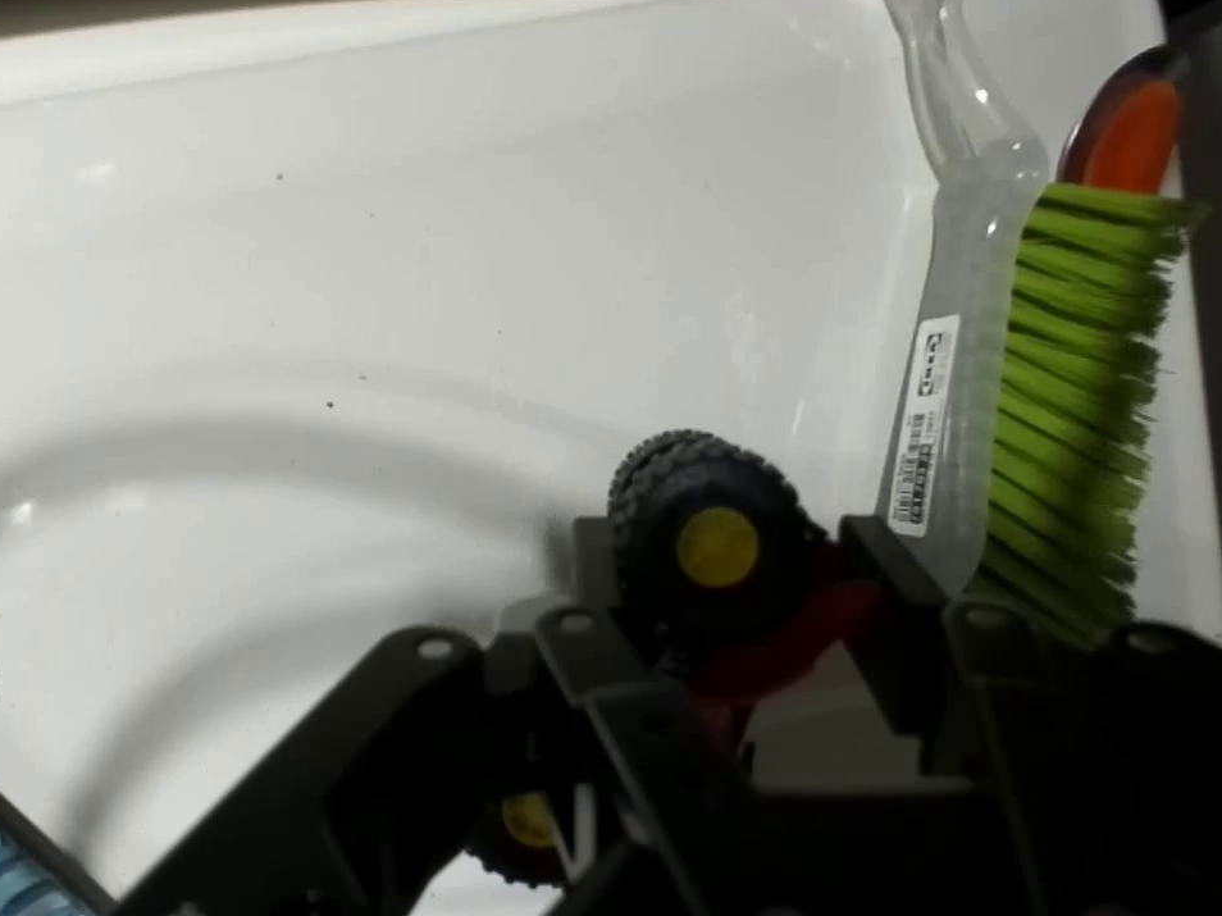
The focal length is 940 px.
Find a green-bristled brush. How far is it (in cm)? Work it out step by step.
Location: (1104, 238)
Endpoints: (1000, 399), (1147, 425)
Size in the image = √((1147 - 1000)² + (425 - 399)²) = 149 px
Physical size ≈ 4.2 cm
Depth = focal length × physical size / size in the image = 940 × 4.2 / 149 = 26.5 cm
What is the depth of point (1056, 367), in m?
0.248
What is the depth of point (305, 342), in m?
0.197
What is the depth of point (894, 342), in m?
0.269
